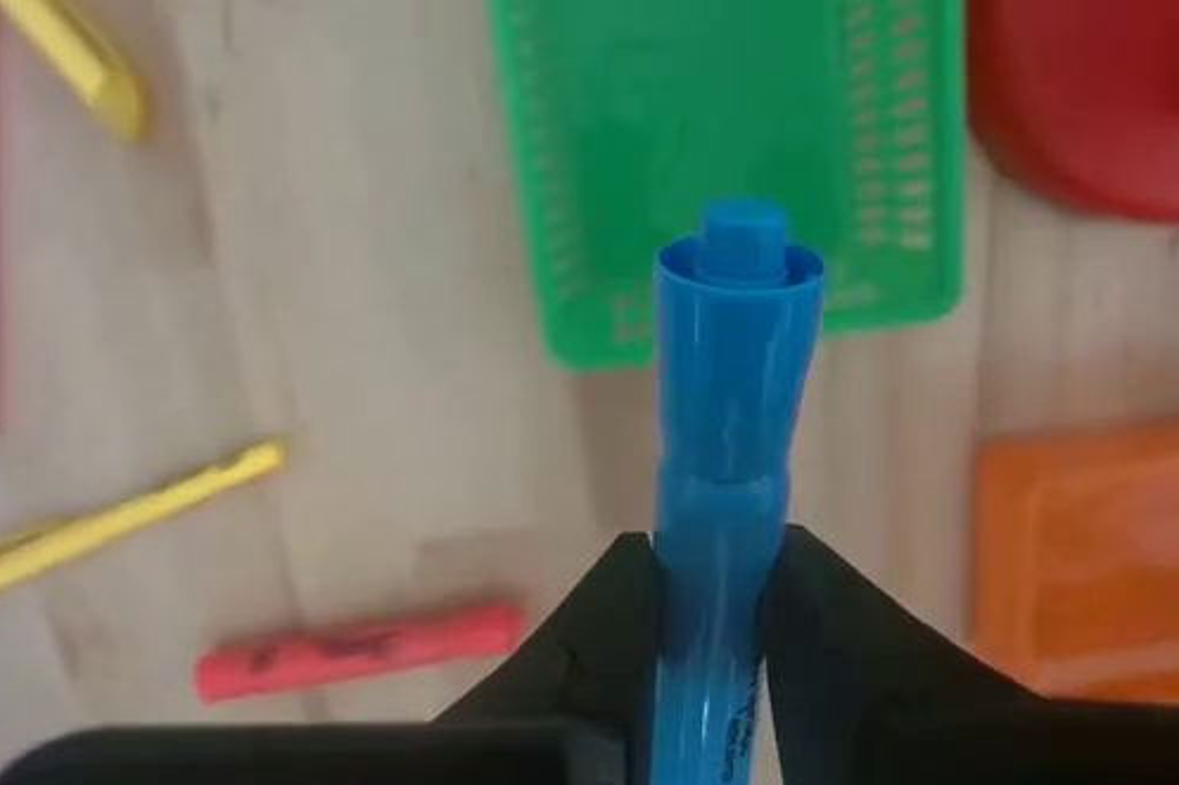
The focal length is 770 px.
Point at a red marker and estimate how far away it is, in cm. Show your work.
Location: (292, 662)
Opposite edges: (195, 680), (520, 622)
Size in the image = √((520 − 195)² + (680 − 622)²) = 330 px
Real size ≈ 11.8 cm
Depth = focal length × real size ÷ size in the image = 770 × 11.8 ÷ 330 = 27.5 cm
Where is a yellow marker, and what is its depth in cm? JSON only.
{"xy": [46, 546], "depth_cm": 26.6}
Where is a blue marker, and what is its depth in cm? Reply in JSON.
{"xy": [736, 281], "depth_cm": 7.6}
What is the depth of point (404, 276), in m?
0.253
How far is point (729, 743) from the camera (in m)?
0.101
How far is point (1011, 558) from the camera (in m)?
0.260
